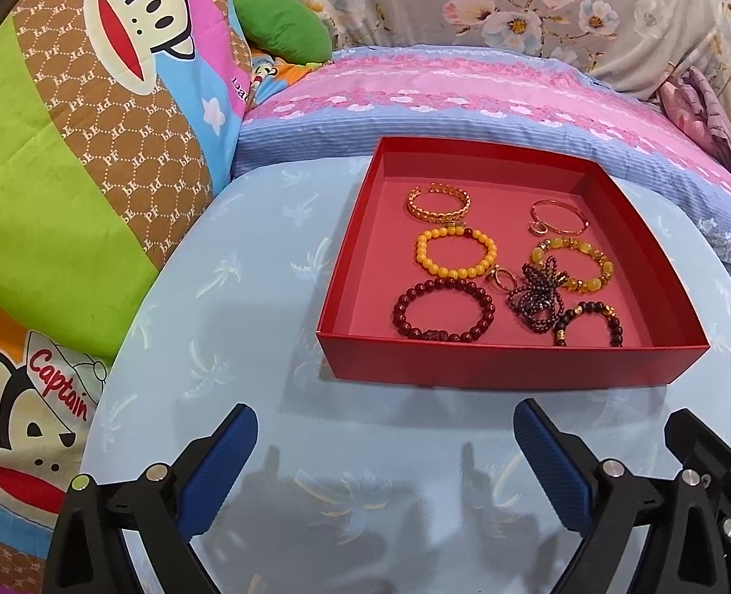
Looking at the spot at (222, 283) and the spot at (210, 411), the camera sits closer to the spot at (210, 411).
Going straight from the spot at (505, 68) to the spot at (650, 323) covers 88 centimeters.
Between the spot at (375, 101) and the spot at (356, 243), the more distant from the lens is the spot at (375, 101).
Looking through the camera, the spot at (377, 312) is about 21 centimeters away.
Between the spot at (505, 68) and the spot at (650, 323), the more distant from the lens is the spot at (505, 68).
